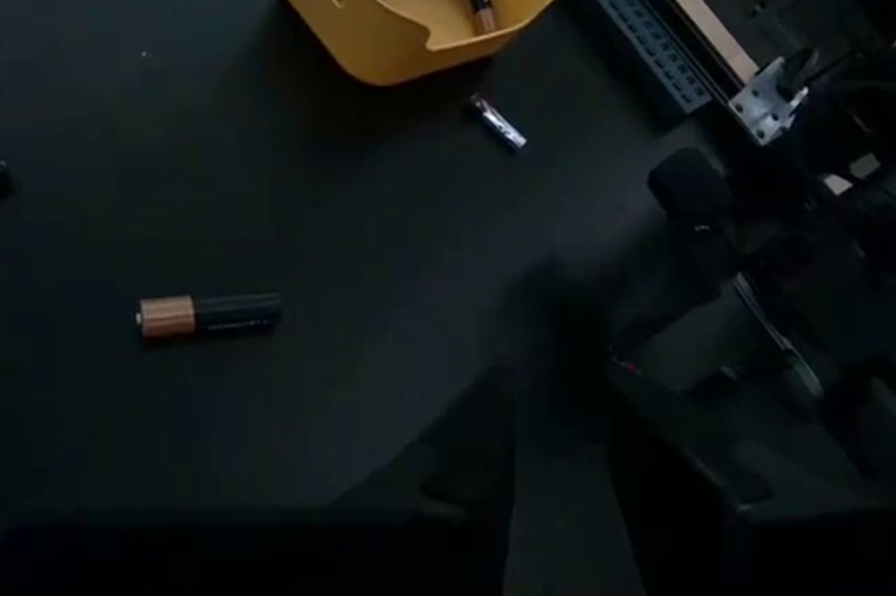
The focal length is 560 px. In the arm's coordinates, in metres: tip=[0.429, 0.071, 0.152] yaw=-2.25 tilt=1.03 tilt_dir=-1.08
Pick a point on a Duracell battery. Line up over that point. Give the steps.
Duracell battery: at (174, 317)
Where the gripper would land: (326, 509)
Gap right in the picture ≈ -0.070 m
Gap up in the picture ≈ 0.057 m
Picture right, in the arm's axes = (cos(yaw), sin(yaw)) = (cos(-2.25), sin(-2.25)) = (-0.628, -0.778)
Picture up, in the arm's axes = (-sin(yaw), cos(yaw)) = (0.778, -0.628)
Move = gap right × picture right + gap up × picture up = -0.070 × (-0.628, -0.778) + 0.057 × (0.778, -0.628) = (0.088, 0.019) m
New position = tip + move = (0.429, 0.071) + (0.088, 0.019) = (0.517, 0.090) m
Distance to move = √(0.088² + 0.019²) = 0.090 m
Lined up before moving (within 0.02 m)? 0.090 ≥ 0.02, so no
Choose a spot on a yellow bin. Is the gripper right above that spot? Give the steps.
Yellow bin: at (395, 37)
Where the gripper would land: (326, 509)
Gap right in the picture ≈ -0.021 m, ignoring height (the point only appears right of the landing spot because of the viewpoint)
Gap up in the picture ≈ 0.208 m
Picture right, in the arm's axes = (cos(yaw), sin(yaw)) = (cos(-2.25), sin(-2.25)) = (-0.628, -0.778)
Picture up, in the arm's axes = (-sin(yaw), cos(yaw)) = (0.778, -0.628)
Move = gap right × picture right + gap up × picture up = -0.021 × (-0.628, -0.778) + 0.208 × (0.778, -0.628) = (0.175, -0.114) m
New position = tip + move = (0.429, 0.071) + (0.175, -0.114) = (0.604, -0.043) m
Distance to move = √(0.175² + (-0.114)²) = 0.209 m
Lined up (within 0.02 m)? 0.209 ≥ 0.02, so no
